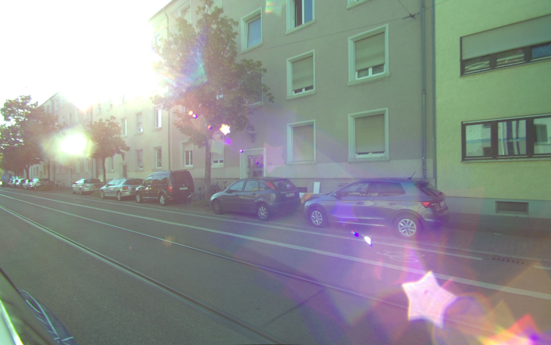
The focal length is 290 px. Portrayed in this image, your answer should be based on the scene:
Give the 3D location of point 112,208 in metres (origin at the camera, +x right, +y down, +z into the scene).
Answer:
(-8.37, 1.87, 15.10)

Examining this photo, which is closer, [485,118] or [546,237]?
[546,237]

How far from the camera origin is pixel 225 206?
11.3 m

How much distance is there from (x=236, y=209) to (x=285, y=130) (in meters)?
5.17

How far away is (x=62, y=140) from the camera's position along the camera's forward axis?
3600 centimetres

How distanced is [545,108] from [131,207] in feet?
57.7

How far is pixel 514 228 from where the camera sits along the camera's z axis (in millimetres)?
7306

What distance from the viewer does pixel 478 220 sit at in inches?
339

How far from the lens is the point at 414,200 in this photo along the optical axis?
6.91 metres

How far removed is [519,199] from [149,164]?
23217 millimetres

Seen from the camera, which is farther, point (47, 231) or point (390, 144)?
point (390, 144)

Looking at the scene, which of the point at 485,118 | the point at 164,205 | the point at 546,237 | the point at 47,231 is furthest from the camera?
the point at 164,205

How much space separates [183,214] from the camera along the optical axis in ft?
41.7

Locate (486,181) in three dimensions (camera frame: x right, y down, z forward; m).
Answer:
(6.71, 0.30, 8.92)

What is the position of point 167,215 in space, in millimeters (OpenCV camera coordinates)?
(-4265, 1763, 11779)

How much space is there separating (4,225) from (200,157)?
10706 mm

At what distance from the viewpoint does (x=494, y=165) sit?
879 cm

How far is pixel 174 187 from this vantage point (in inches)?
591

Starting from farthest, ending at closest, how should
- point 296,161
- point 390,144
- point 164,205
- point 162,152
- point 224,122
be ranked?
point 162,152
point 164,205
point 296,161
point 224,122
point 390,144

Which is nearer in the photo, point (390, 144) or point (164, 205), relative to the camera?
point (390, 144)

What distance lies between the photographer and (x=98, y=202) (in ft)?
63.1

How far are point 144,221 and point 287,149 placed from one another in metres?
7.21

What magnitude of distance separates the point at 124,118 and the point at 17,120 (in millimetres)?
30899
